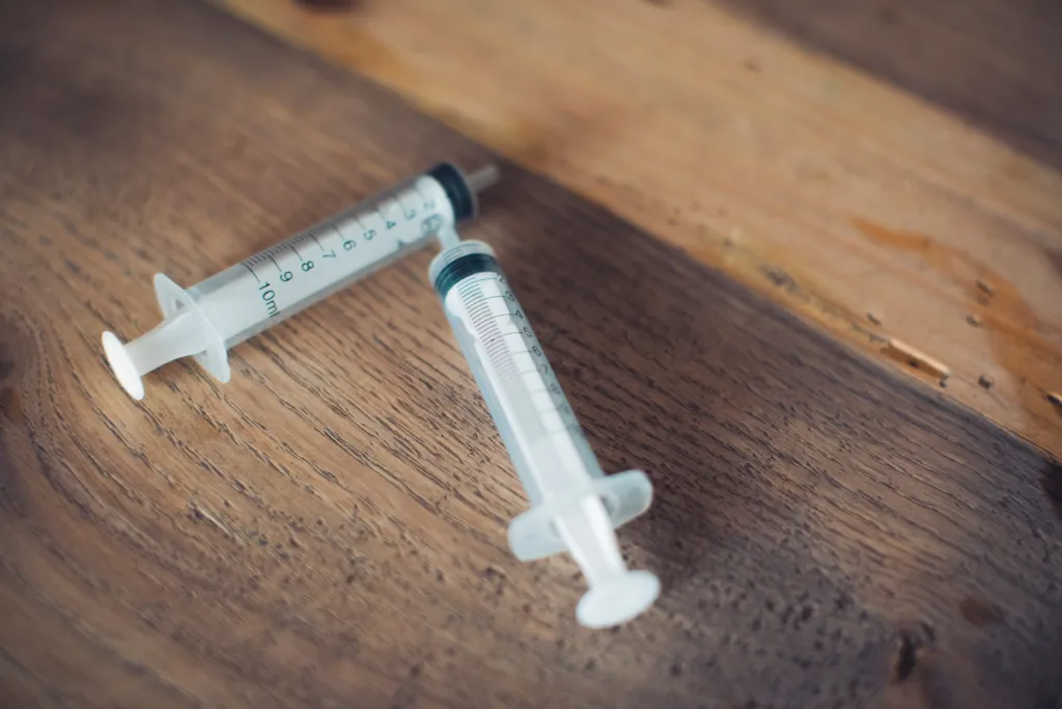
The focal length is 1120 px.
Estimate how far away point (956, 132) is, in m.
0.305
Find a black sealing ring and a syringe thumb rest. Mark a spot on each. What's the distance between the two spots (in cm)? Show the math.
Black sealing ring: at (465, 271), depth: about 25.0 cm
Syringe thumb rest: at (542, 516), depth: about 21.8 cm
Difference in the image plane: about 5.3 cm
Depth difference = 25.0 - 21.8 = 3.2 cm
Total distance = sqrt(difference in the image plane^2 + depth difference^2) = sqrt(5.3^2 + 3.2^2) = 6.2 cm
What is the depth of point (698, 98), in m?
0.307
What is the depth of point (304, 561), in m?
0.230
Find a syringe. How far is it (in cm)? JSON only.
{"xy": [295, 274], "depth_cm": 25.4}
